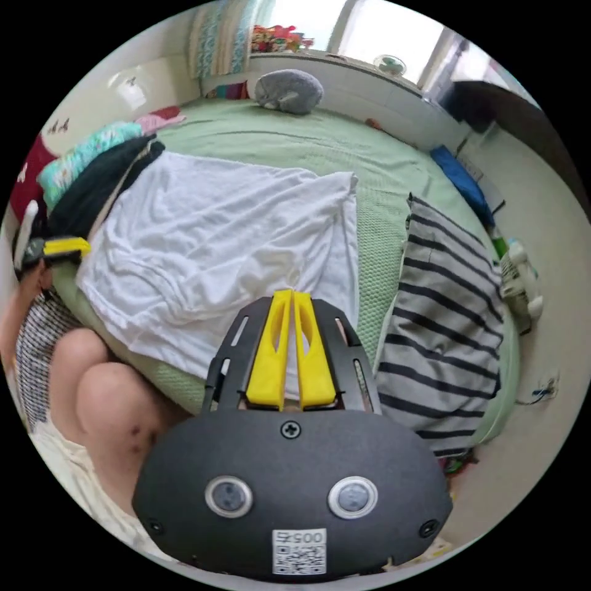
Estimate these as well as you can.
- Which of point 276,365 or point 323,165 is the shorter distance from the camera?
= point 276,365
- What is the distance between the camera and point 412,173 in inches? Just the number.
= 16.5
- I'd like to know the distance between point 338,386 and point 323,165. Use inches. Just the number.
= 16.9
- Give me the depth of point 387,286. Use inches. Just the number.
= 8.6
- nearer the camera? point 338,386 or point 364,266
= point 338,386
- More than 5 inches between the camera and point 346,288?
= Yes.
